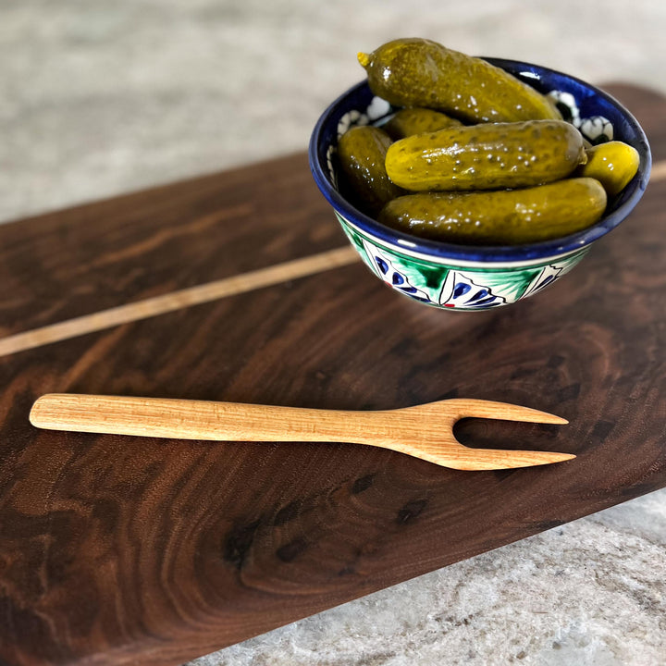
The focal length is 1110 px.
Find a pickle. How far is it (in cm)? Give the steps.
Location: (499, 213)
Opposite edges: (378, 220), (604, 207)
Span in the image = √((604 − 378)² + (220 − 207)²) = 226 px
True span ≈ 9.0 cm
Depth = focal length × true span / span in the image = 1110 × 9.0 / 226 = 44.2 cm
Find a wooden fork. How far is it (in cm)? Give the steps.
Location: (300, 426)
Opposite edges: (33, 412), (573, 456)
Span in the image = √((573 − 33)² + (456 − 412)²) = 542 px
True span ≈ 22.0 cm
Depth = focal length × true span / span in the image = 1110 × 22.0 / 542 = 45.1 cm
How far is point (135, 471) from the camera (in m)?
0.444
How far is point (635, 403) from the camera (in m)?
0.468
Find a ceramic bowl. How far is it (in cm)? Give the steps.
Location: (475, 264)
Opposite edges: (345, 230), (647, 169)
Span in the image = √((647 − 345)² + (230 − 169)²) = 308 px
True span ≈ 12.6 cm
Depth = focal length × true span / span in the image = 1110 × 12.6 / 308 = 45.4 cm
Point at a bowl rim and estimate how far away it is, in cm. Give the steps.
Location: (486, 252)
Opposite edges: (322, 193), (647, 185)
Span in the image = √((647 − 322)² + (193 − 185)²) = 325 px
True span ≈ 12.6 cm
Depth = focal length × true span / span in the image = 1110 × 12.6 / 325 = 43.0 cm
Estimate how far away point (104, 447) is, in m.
0.452
